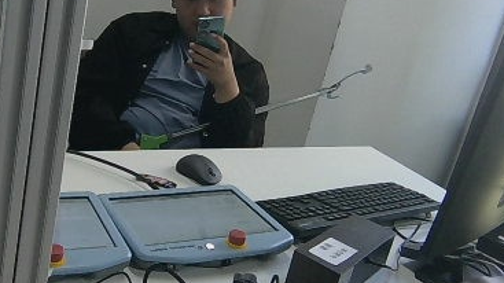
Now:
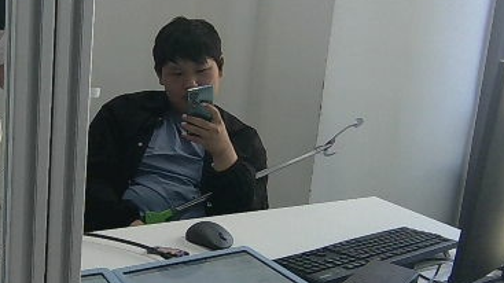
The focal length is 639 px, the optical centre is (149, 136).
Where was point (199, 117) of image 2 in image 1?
[207, 47]
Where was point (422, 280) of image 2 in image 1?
[398, 239]
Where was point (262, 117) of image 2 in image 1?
[273, 50]
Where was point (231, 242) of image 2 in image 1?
[219, 178]
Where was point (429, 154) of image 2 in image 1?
[433, 106]
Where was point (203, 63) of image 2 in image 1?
out of view
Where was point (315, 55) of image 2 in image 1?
out of view
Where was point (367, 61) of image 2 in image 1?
[387, 5]
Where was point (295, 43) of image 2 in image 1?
out of view
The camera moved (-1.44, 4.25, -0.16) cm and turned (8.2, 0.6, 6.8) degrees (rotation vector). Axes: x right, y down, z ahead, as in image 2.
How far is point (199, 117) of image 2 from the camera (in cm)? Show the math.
Same point in image 1: (207, 47)
Lens distortion: small
With the camera's turn undone = (207, 47) rotated by (-8.2, -0.6, -6.8) degrees = (194, 133)
Parallax in y = 133 - 117 = 16 px
Pixels from centre = 133 - 136 = -3 px
Depth = (focal length * move down - pixels from centre * move ahead) / parallax = (639 * 4.25 - (-3) * (-0.16)) / 16 = (2715.75 - 0.48) / 16 = 2715.27 / 16 = 169.7 cm
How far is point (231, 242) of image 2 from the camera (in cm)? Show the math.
Same point in image 1: (219, 178)
Lens distortion: small
With the camera's turn undone = (219, 178) rotated by (-8.2, -0.6, -6.8) degrees = (224, 263)
Parallax in y = 263 - 242 = 21 px
Pixels from centre = 263 - 136 = 127 px
Depth = (focal length * move down - pixels from centre * move ahead) / parallax = (639 * 4.25 - 127 * (-0.16)) / 21 = (2715.75 - (-20.32)) / 21 = 2736.07 / 21 = 130.3 cm
